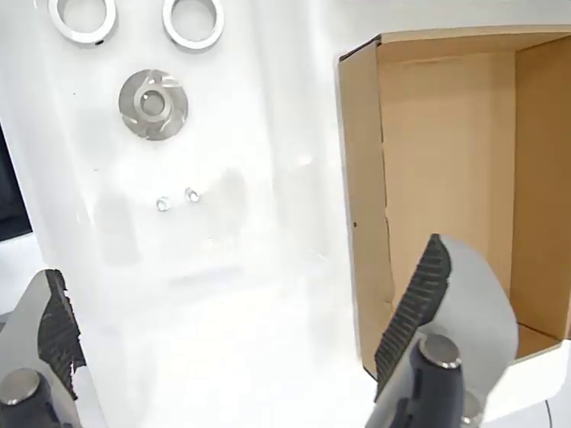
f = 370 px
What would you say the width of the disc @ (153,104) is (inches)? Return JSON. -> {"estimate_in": 2.2}
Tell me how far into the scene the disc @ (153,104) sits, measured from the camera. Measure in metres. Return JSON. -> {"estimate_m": 0.292}
